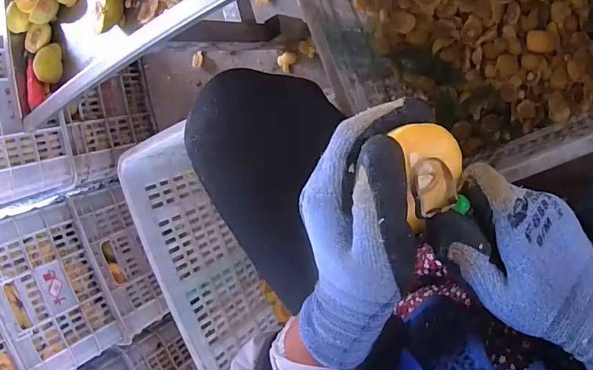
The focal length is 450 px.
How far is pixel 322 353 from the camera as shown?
0.273 m

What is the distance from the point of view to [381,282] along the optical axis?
0.233m

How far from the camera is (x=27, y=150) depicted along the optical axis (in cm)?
79.2

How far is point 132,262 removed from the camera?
1.008 m

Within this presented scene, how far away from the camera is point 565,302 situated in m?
0.216

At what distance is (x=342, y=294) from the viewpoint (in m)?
0.254

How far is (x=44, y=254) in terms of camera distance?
83.8 cm

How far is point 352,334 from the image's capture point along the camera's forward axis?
0.874ft

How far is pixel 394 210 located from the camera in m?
0.220
